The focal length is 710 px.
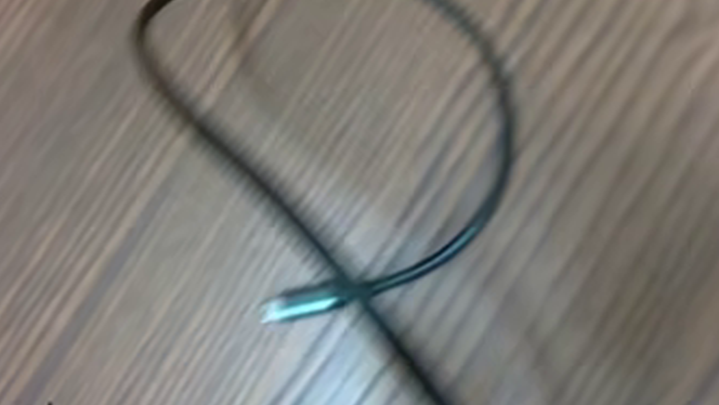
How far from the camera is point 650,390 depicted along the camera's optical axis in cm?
24.4

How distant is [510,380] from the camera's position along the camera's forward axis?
10.02 inches

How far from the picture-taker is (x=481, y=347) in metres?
0.258

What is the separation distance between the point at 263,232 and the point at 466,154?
0.281ft

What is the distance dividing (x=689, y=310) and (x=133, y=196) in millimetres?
220

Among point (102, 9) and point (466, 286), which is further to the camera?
point (102, 9)

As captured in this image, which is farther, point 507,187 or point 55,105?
point 55,105

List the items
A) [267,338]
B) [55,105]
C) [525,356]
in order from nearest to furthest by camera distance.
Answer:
[525,356], [267,338], [55,105]

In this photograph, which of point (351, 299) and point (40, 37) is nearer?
point (351, 299)

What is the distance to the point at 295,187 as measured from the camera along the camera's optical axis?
0.281 m

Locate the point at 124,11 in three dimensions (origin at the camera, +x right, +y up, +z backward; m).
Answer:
(-0.100, 0.081, -0.306)

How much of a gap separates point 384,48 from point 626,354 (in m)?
0.149

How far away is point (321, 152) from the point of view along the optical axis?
281 mm

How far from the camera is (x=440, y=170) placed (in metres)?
0.270

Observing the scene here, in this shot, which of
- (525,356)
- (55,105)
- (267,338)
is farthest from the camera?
(55,105)

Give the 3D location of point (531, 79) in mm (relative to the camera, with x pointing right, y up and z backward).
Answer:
(67, 48, -267)

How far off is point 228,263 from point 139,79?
3.45 inches

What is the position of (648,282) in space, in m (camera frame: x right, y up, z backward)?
(0.105, -0.029, -0.249)

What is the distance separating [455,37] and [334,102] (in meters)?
0.055

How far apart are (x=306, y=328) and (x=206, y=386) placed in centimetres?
4.5

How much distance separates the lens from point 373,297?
26.9cm

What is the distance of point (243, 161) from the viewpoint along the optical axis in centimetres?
28.7

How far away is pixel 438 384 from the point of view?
0.851 feet
